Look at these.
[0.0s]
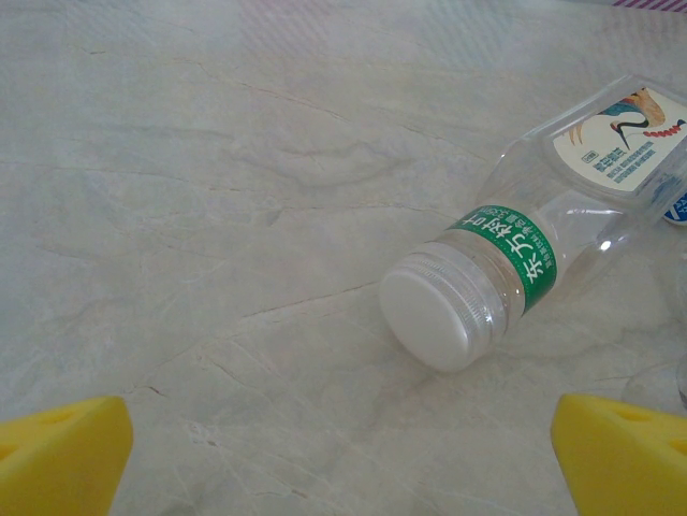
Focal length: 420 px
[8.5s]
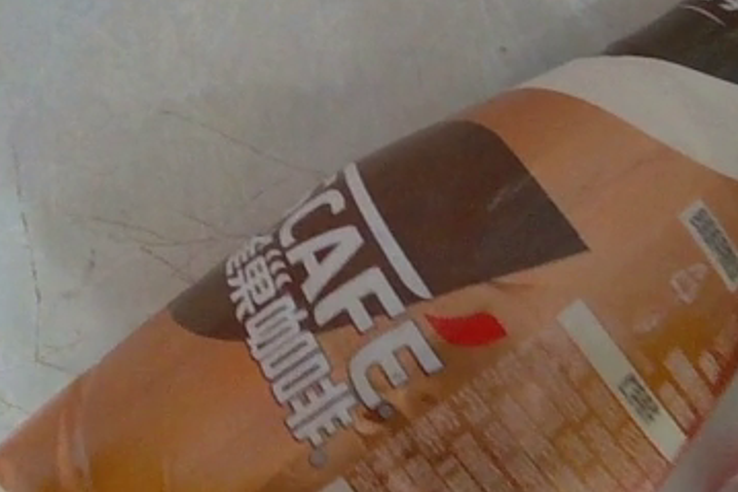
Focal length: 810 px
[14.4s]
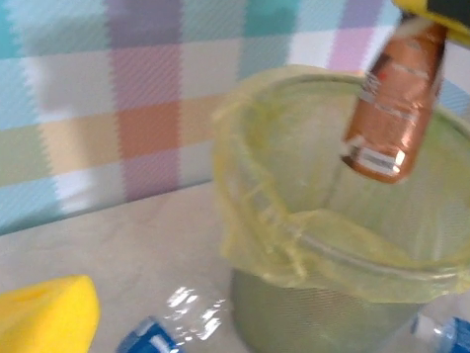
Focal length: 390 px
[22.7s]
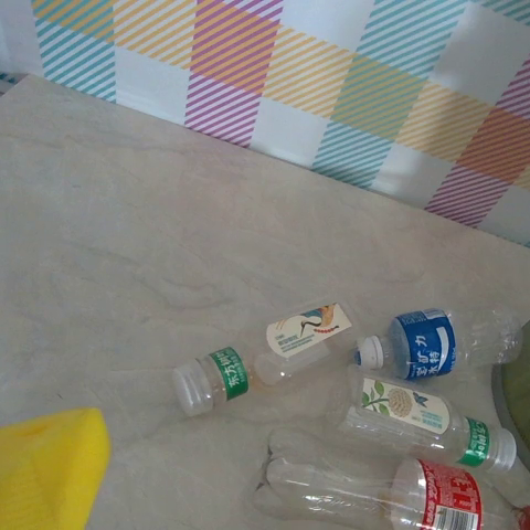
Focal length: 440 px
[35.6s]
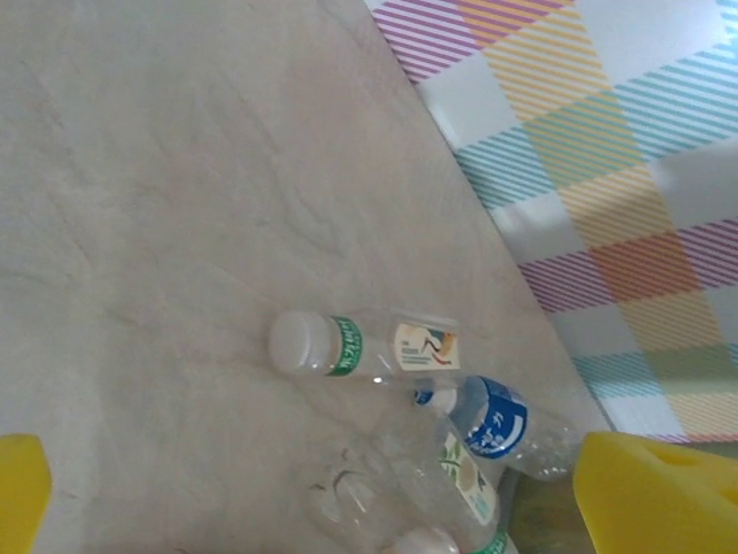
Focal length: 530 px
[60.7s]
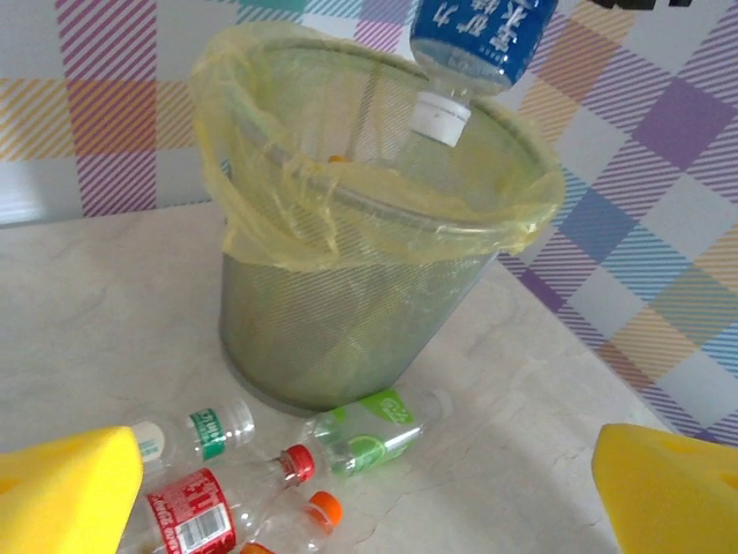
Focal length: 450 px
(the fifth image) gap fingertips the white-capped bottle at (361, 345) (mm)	253
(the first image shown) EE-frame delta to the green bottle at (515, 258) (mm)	55 right; 15 up; 50 forward
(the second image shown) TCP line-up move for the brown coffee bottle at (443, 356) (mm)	7 right; 15 up
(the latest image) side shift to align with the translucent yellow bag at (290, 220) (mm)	44 left
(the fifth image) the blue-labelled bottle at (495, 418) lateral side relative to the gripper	right
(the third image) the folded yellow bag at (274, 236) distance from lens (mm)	272
